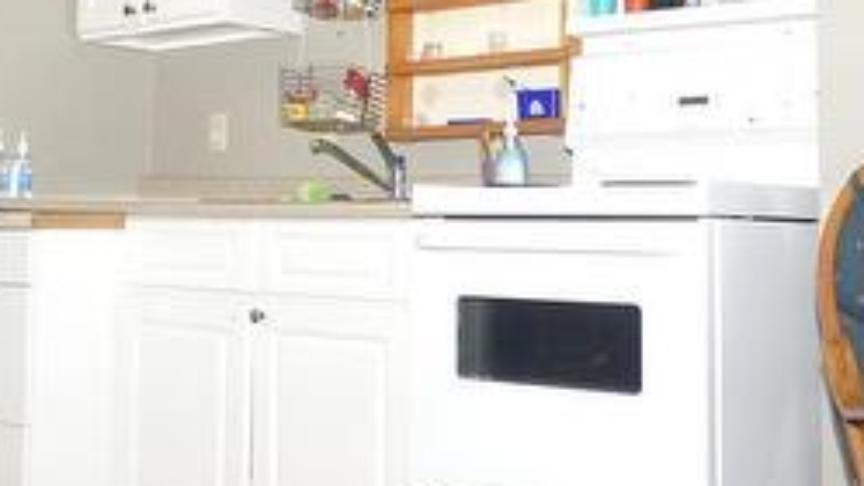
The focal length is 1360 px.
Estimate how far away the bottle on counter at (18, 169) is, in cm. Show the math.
Opposite edges: (19, 131), (19, 199)
Actual size ≈ 19.3 cm
Apparent size = 199 - 131 = 68 px
Distance from the camera = focal length × actual size / apparent size = 1360 × 19.3 / 68 = 386.0 cm
